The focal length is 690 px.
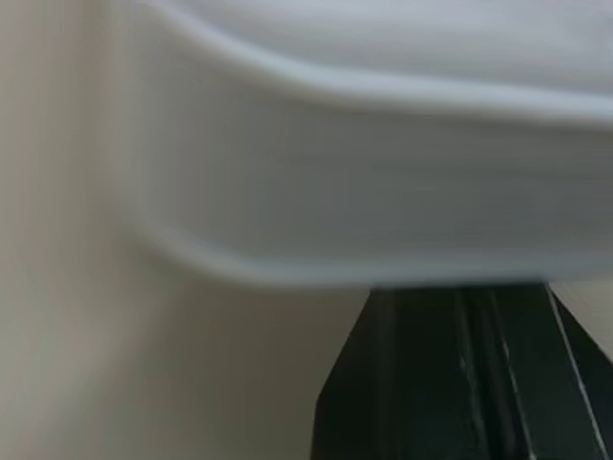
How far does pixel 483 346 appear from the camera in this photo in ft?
0.21

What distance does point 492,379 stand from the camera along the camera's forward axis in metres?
0.06

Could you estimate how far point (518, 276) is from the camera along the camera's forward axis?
69mm

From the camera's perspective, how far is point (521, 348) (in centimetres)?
6.3

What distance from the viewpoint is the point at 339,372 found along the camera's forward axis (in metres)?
0.07
